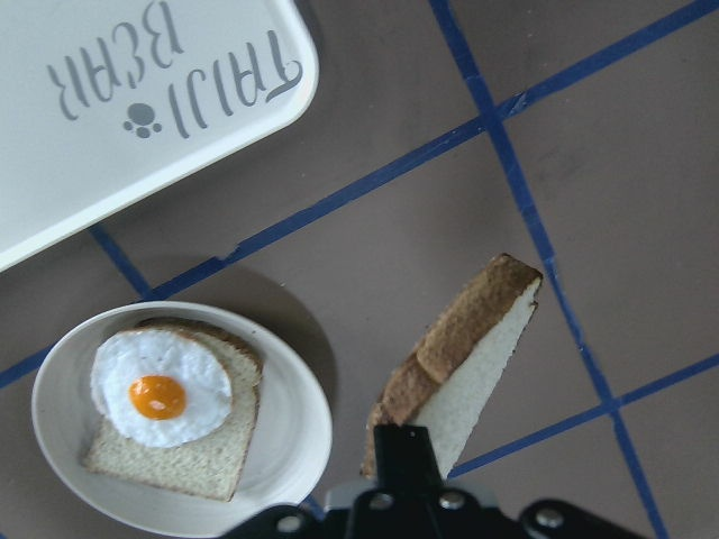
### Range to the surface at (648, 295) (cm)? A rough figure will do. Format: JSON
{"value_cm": 36}

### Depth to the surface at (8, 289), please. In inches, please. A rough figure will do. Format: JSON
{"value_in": 13}

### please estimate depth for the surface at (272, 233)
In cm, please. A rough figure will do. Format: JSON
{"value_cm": 33}

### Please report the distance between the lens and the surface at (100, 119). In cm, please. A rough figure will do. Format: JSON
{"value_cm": 30}

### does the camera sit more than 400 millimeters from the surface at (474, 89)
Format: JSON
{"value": false}

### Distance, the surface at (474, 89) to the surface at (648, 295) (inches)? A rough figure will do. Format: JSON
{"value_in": 7}

